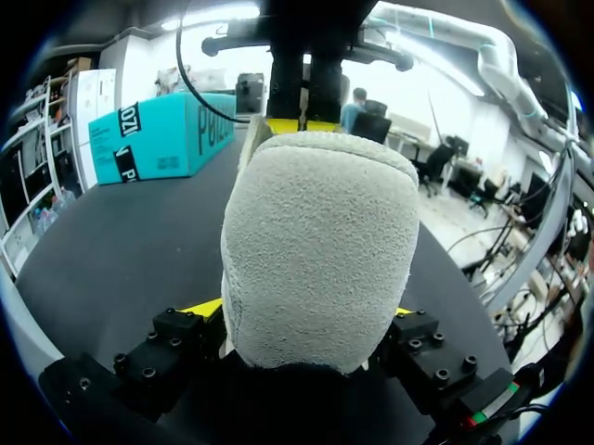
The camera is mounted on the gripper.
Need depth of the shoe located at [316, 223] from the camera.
Approximately 2.1 inches.
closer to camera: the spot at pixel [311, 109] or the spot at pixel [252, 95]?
the spot at pixel [311, 109]
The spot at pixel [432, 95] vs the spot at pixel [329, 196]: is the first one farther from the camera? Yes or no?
Yes
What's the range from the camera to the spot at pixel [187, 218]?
Estimated at 8.3 inches.
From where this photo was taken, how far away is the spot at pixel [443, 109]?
About 103.2 inches.
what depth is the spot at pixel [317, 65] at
Depth: 3.6 inches.
